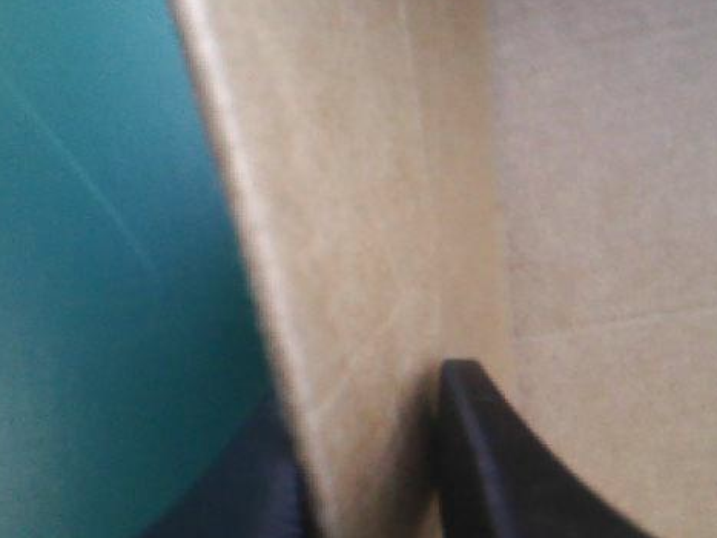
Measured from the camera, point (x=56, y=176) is 21.3 cm away.
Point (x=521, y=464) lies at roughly 8.6 cm from the camera.
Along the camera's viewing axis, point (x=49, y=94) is 21.1 cm out.
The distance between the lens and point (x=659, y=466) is 20.3 cm.
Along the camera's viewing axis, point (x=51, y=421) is 21.6 cm out.
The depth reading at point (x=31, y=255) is 21.3 cm.
